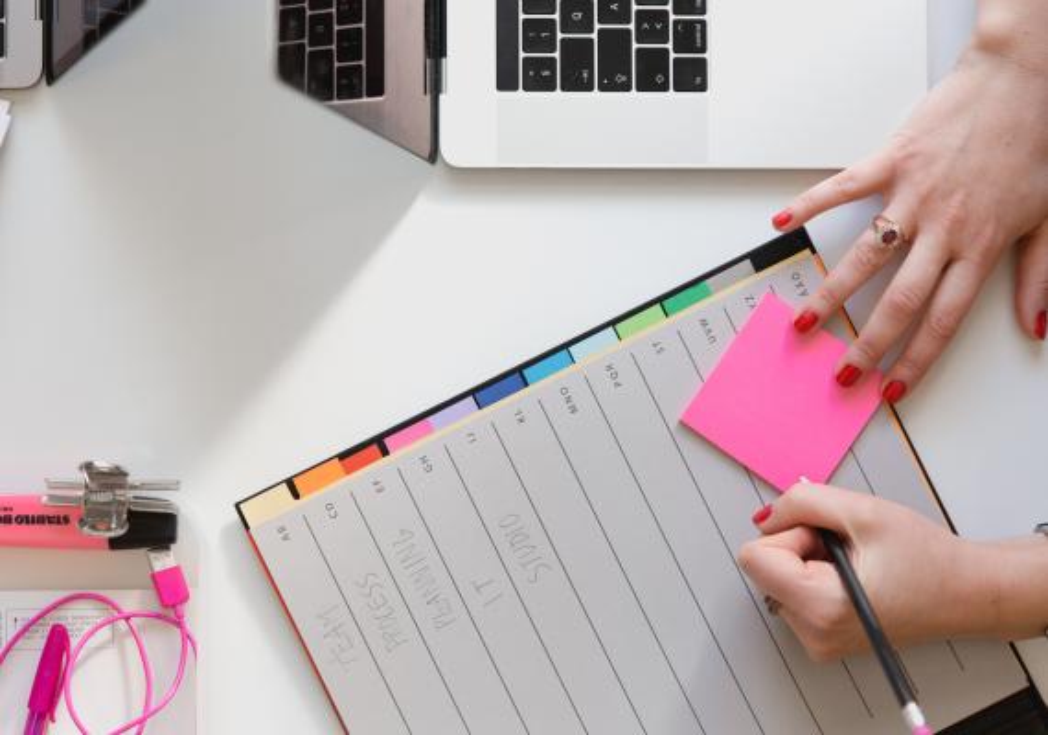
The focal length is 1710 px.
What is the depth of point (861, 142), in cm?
83.6
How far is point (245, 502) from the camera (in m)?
0.83
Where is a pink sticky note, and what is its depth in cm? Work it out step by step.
Position in the image: (782, 399)
Endpoints: (727, 351), (842, 454)
Size in the image = √((842 - 727)² + (454 - 351)²) = 154 px
Real size ≈ 7.6 cm
Depth = focal length × real size / size in the image = 1710 × 7.6 / 154 = 84.4 cm
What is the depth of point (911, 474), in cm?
83.7
